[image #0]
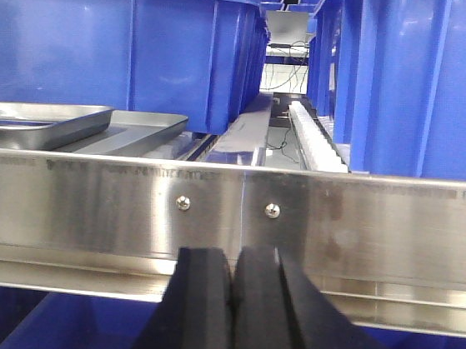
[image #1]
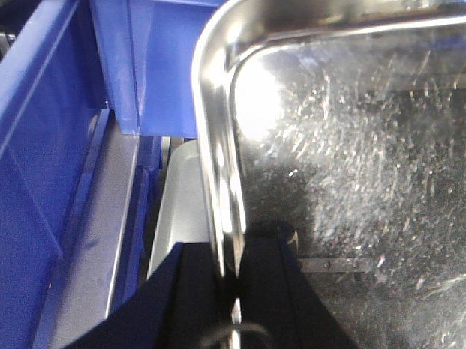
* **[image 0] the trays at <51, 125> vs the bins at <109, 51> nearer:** the trays
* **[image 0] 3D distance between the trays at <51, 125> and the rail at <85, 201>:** 9.6cm
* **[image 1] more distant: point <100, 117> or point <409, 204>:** point <100, 117>
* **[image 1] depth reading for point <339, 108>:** 15.9cm
